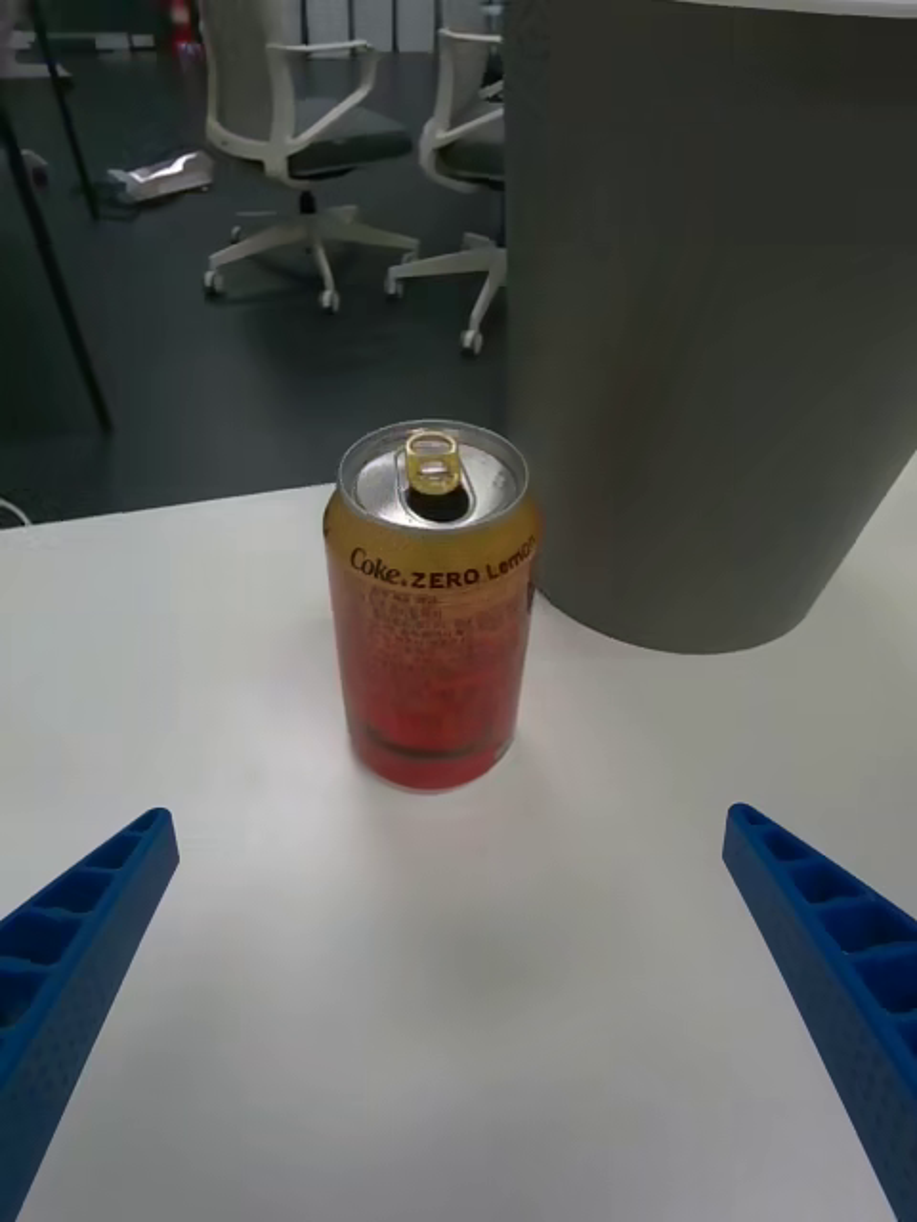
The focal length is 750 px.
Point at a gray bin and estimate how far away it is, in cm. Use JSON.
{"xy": [709, 323], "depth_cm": 22.5}
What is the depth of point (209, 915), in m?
0.246
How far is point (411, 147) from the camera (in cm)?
205.3
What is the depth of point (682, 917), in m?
0.251
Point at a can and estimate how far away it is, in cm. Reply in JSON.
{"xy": [434, 606], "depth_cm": 20.8}
